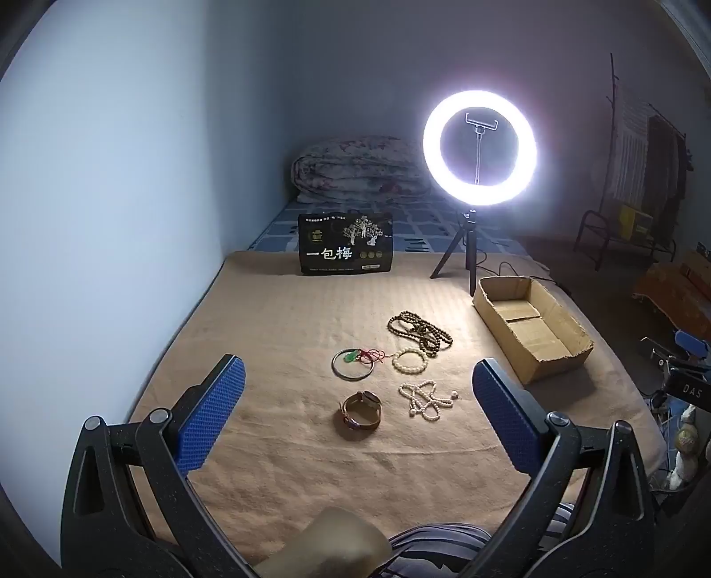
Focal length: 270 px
(1) Ranking the tan blanket at <276, 320> and the black snack bag at <345, 243> by distance from the camera, which comes out farther?
1: the tan blanket
2: the black snack bag
Solution: 2
(2) Distance of the small tripod at <473, 252> from camera < 29 cm?
1: No
2: Yes
Solution: 1
(3) Where along the depth axis is the spot at <472, 239>, counting from the camera?
1: 60.7 cm
2: 163.2 cm
3: 99.5 cm
Solution: 1
